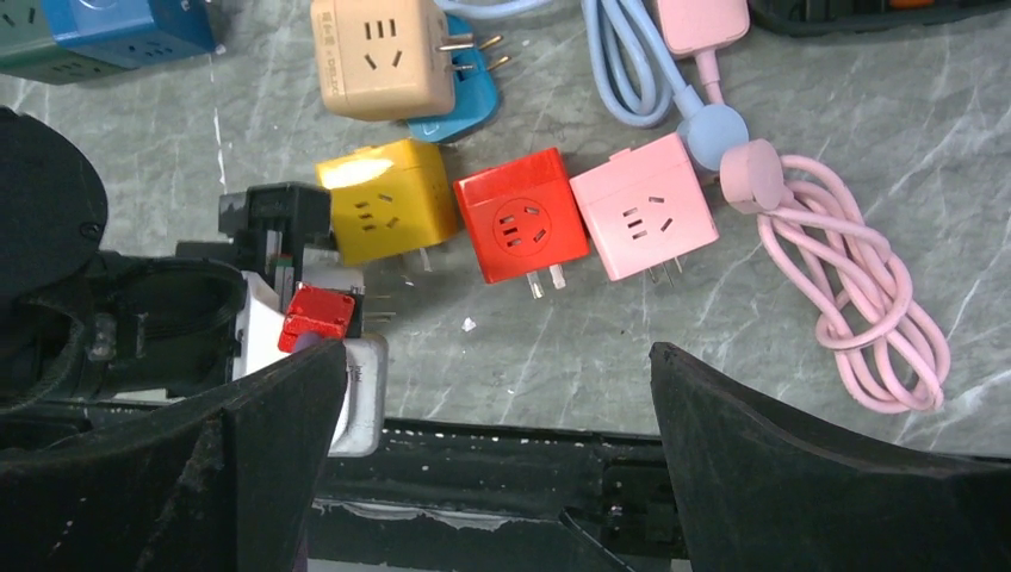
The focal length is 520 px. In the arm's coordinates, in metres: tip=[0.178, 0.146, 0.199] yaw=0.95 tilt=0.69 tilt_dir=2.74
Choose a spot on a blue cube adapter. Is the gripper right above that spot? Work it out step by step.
Blue cube adapter: at (128, 32)
Going straight down, the gripper lands at: (549, 269)
Offset right in the picture ~ -0.236 m
Offset up in the picture ~ 0.127 m
Picture right, in the arm's axes = (cos(yaw), sin(yaw)) = (cos(0.95), sin(0.95)) = (0.582, 0.813)
Picture up, in the arm's axes = (-sin(yaw), cos(yaw)) = (-0.813, 0.582)
Move = offset right * picture right + offset up * picture up = -0.236 * (0.582, 0.813) + 0.127 * (-0.813, 0.582) = (-0.241, -0.118) m
Target = tip + move = (0.178, 0.146) + (-0.241, -0.118) = (-0.063, 0.028) m
Length of the move = sqrt((-0.241)**2 + (-0.118)**2) = 0.268 m
Lined up (within 0.02 m)? 0.268 >= 0.02, so no
